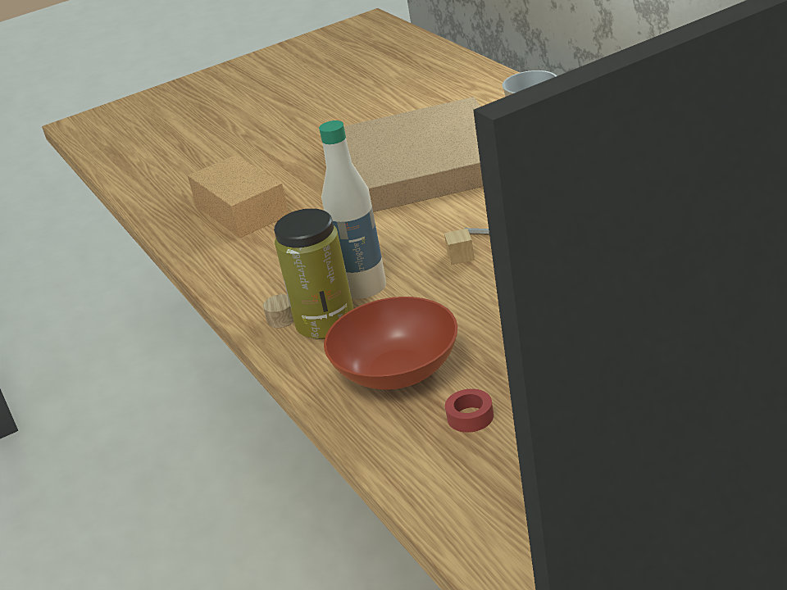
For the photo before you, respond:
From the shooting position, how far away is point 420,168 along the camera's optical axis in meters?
1.697

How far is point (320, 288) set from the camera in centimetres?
139.7

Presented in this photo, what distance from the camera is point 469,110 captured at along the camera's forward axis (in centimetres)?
183.6

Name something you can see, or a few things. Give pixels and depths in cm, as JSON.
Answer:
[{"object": "box", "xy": [417, 154], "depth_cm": 173.5}, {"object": "bowl", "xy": [391, 342], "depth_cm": 140.3}]

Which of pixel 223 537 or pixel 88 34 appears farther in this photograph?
pixel 88 34

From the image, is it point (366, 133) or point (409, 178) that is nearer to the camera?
point (409, 178)

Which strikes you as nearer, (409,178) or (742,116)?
(742,116)

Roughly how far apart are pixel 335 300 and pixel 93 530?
1214mm

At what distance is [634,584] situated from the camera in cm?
89.3

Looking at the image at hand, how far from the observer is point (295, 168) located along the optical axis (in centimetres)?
185.2

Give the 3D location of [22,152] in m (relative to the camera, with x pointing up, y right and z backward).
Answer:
(0.498, -1.293, -4.081)

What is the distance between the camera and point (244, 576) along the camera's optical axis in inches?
87.27

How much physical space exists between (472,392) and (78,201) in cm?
266.0

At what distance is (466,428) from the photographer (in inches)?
49.28

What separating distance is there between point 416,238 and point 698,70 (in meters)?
0.922

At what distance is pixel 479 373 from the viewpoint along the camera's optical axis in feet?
4.387

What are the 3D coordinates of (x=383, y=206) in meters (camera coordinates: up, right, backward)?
(0.127, -0.015, -1.690)

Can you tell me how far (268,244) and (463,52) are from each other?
0.682 metres
